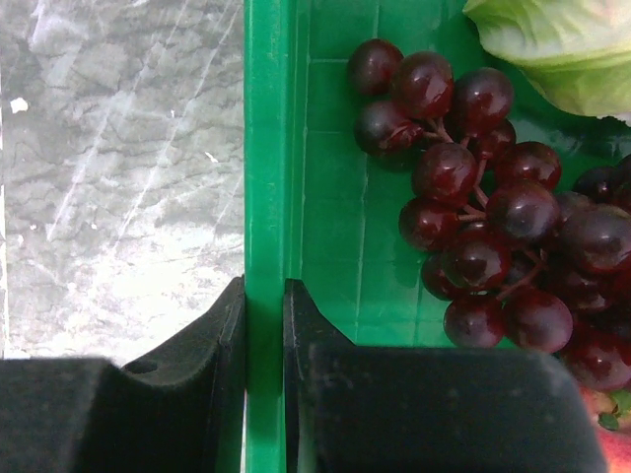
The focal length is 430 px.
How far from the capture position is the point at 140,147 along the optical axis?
0.598ft

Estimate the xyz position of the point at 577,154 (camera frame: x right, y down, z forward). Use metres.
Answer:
(0.105, -0.033, 0.178)

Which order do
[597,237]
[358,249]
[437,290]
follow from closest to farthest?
[597,237]
[437,290]
[358,249]

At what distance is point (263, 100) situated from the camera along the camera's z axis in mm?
108

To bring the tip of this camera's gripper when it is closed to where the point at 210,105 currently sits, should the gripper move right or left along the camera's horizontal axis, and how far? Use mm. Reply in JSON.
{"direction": "left", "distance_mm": 29}

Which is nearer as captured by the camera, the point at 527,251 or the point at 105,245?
the point at 527,251

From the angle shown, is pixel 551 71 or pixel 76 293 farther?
pixel 76 293

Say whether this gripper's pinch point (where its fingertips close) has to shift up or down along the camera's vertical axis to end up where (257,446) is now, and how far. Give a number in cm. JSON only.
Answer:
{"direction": "down", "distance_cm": 4.3}

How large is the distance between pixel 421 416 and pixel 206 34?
0.585 feet

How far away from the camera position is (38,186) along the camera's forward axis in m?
0.18

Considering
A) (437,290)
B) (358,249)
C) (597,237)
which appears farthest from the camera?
(358,249)

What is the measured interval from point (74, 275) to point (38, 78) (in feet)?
0.29

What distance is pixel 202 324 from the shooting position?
0.322 feet

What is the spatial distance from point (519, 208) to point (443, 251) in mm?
29

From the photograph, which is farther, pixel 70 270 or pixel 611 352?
pixel 70 270

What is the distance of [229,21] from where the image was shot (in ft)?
0.56

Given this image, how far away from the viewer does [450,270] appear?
0.15 metres

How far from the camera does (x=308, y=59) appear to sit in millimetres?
167

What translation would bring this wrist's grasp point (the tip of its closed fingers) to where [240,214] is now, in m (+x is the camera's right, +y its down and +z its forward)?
(-0.018, -0.028, 0.042)

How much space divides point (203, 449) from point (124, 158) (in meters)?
0.15

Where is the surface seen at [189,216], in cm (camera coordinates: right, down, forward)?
(-5.7, -0.9, 19.1)

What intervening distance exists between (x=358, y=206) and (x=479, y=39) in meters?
0.08

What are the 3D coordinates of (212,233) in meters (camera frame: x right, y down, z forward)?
(-0.047, -0.002, 0.193)

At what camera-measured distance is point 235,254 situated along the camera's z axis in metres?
0.20

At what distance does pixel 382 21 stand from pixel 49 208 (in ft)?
0.54

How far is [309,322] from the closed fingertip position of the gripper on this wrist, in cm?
5.1

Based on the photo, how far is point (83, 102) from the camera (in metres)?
0.18
